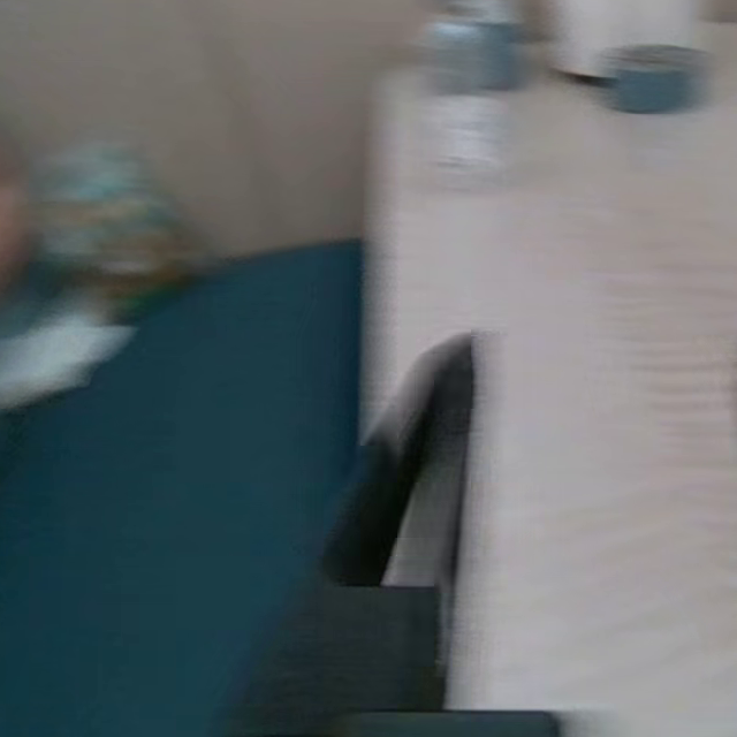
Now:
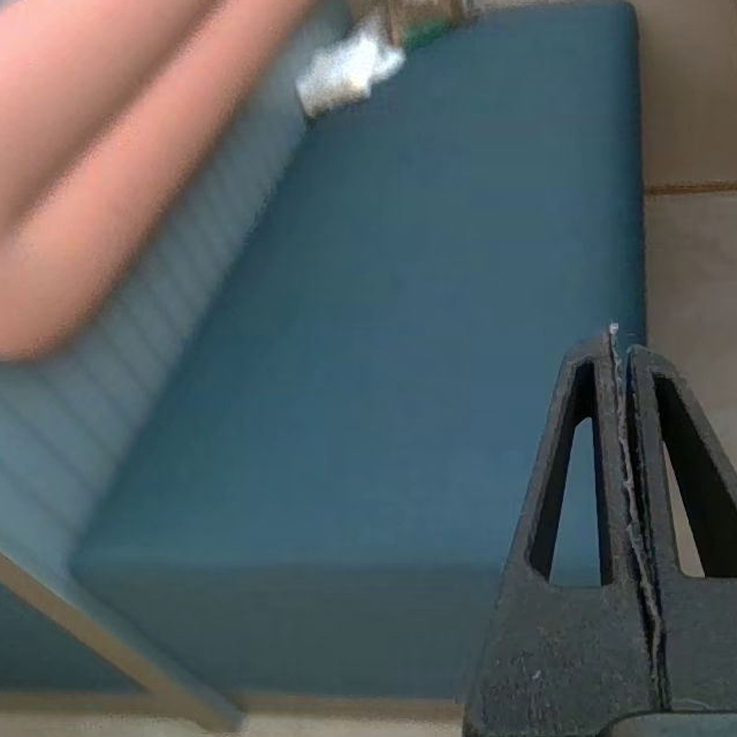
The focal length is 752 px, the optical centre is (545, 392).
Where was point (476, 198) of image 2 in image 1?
[170, 534]
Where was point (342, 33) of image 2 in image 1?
[39, 312]
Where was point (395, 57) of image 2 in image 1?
[108, 335]
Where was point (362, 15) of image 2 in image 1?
[71, 284]
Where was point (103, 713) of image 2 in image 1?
out of view
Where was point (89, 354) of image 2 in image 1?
out of view
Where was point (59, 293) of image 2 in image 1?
out of view
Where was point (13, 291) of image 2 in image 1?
out of view
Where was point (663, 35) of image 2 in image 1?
hidden
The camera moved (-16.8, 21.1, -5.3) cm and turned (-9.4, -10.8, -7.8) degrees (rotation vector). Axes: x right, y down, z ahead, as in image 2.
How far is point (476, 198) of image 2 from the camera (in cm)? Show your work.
In image 1: (170, 534)
Lens distortion: small
Corrected for the turn = (170, 534) rotated by (9.4, 10.8, 7.8) degrees = (330, 365)
Shift in y = 365 − 198 = 167 px
Pixels from centre = 365 − 392 = -27 px
Depth = (focal length × move down − pixels from centre × move ahead) ÷ shift = (752 × 21.1 − (-27) × (-5.3)) ÷ 167 = (15867.2 − 143.1) ÷ 167 = 15724.1 ÷ 167 = 94.2 cm
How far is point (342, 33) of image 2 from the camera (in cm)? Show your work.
In image 1: (39, 312)
Lens distortion: small
Corrected for the turn = (39, 312) rotated by (9.4, 10.8, 7.8) degrees = (232, 143)
Shift in x = 232 − 342 = -110 px
Pixels from centre = 232 − 545 = -313 px
Depth = (focal length × move right − pixels from centre × move ahead) ÷ shift = (752 × (-16.8) − (-313) × (-5.3)) ÷ (-110) = (-12633.6 − 1658.9) ÷ (-110) = -14292.5 ÷ (-110) = 129.9 cm
